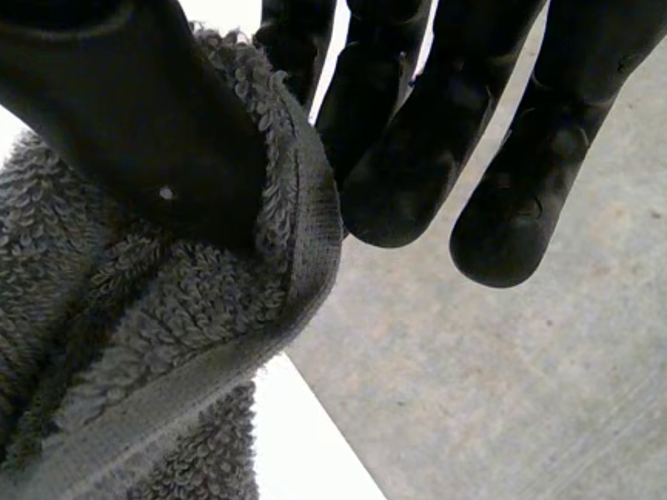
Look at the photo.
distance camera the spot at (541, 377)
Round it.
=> 74 cm
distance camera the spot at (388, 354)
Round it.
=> 87 cm
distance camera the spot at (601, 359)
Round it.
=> 70 cm
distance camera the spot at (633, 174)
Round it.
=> 75 cm
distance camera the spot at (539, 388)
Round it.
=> 73 cm
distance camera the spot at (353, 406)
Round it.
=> 88 cm
